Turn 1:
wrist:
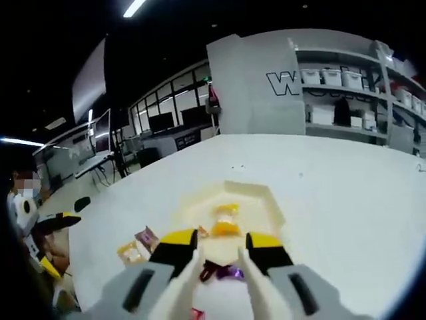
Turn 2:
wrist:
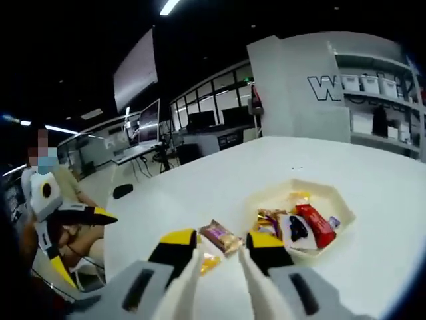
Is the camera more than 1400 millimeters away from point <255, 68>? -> Yes
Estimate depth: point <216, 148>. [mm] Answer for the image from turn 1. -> 787 millimeters
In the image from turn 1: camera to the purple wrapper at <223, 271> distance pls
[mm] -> 153 millimeters
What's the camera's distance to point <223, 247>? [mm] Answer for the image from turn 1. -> 198 millimeters
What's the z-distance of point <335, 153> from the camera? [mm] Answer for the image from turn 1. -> 468 millimeters
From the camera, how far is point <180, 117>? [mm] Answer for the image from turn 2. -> 5335 millimeters
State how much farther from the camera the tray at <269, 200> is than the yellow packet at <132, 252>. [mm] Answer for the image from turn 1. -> 83 millimeters
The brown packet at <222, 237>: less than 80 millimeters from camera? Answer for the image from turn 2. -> No
